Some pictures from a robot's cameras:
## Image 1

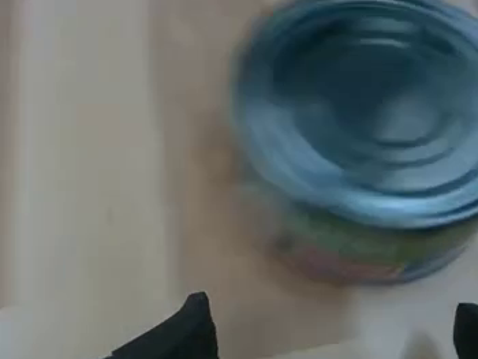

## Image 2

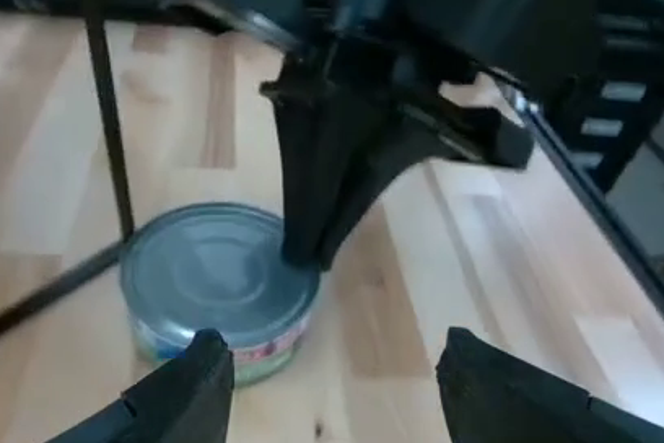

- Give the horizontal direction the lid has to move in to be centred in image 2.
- right
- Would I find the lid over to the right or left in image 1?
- right
